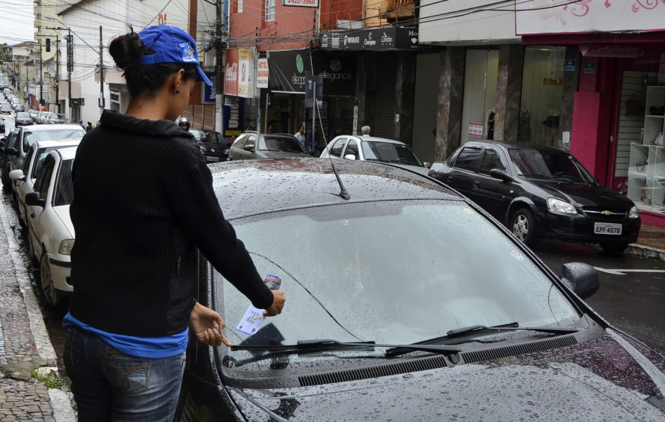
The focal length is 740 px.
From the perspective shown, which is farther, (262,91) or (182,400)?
(262,91)

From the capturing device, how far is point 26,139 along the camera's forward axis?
1717 cm

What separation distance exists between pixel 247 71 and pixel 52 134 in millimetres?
15631

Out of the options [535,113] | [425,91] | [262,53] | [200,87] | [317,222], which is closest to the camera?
[317,222]

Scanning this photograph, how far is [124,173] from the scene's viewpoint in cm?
213

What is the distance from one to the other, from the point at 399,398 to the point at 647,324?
5.78 metres

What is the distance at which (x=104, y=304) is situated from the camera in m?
2.12

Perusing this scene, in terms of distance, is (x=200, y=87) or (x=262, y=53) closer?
(x=262, y=53)

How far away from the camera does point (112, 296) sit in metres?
2.12

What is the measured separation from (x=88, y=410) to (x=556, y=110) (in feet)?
57.0

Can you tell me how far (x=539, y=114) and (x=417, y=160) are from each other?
3.75m

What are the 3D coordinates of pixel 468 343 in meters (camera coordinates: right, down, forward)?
(0.51, 0.50, 2.77)

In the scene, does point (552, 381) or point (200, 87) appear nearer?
point (552, 381)

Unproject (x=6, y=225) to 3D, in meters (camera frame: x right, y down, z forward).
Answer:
(-5.54, 0.25, 12.58)

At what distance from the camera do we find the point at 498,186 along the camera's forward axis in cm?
1238

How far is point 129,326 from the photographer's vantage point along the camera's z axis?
210cm

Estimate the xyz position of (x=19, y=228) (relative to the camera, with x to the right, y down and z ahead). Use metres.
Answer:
(-5.52, 0.30, 13.10)

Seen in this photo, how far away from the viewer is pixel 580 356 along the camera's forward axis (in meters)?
2.69

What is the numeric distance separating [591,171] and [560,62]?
3.13 m

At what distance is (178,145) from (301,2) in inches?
971

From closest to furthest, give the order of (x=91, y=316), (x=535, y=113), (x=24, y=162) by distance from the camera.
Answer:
1. (x=91, y=316)
2. (x=24, y=162)
3. (x=535, y=113)

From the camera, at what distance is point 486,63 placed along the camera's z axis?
67.8ft

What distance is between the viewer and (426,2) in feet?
66.9
